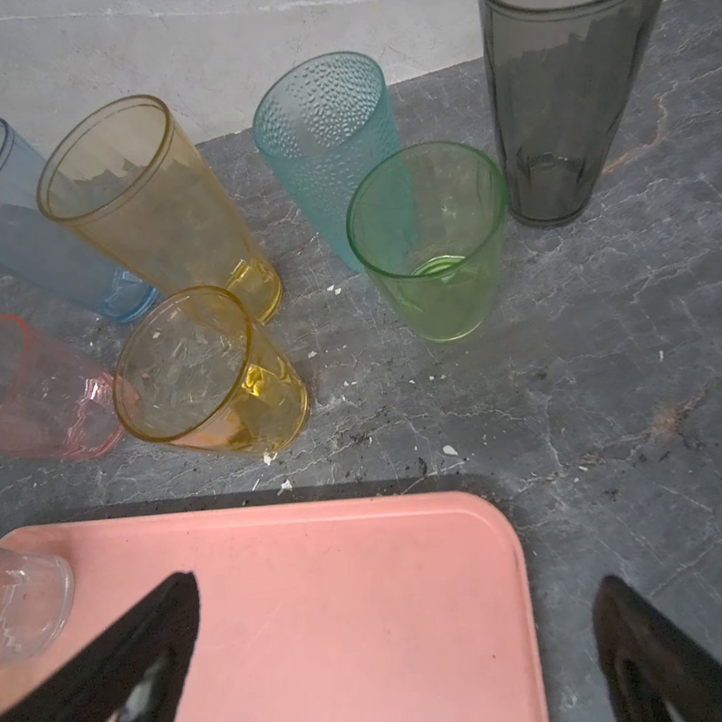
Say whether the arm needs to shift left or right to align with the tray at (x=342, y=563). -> My answer: left.
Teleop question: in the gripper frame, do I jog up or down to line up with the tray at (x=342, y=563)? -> Move the gripper down.
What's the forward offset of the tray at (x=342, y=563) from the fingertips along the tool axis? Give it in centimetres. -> Estimated 10.2 centimetres.
